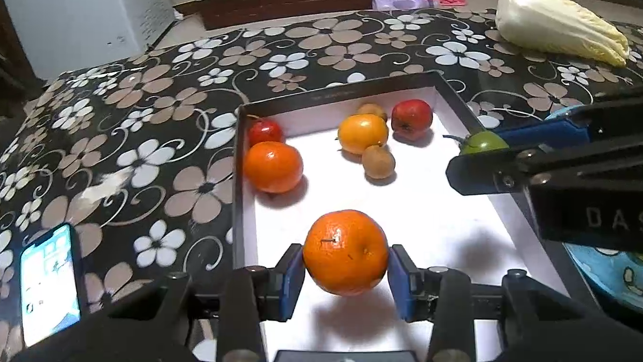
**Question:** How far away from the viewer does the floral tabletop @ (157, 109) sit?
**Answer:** 37.1cm.

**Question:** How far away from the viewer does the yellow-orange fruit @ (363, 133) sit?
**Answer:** 26.6cm.

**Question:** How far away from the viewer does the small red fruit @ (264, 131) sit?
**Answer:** 27.7cm.

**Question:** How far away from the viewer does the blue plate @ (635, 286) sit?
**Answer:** 17.5cm.

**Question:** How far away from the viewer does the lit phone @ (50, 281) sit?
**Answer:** 20.2cm.

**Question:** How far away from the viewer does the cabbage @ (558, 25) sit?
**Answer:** 36.2cm.

